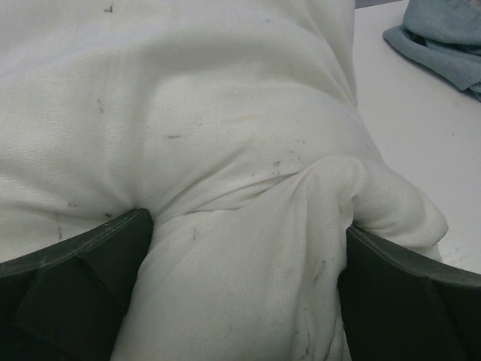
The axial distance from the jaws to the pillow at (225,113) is 0.7 inches.
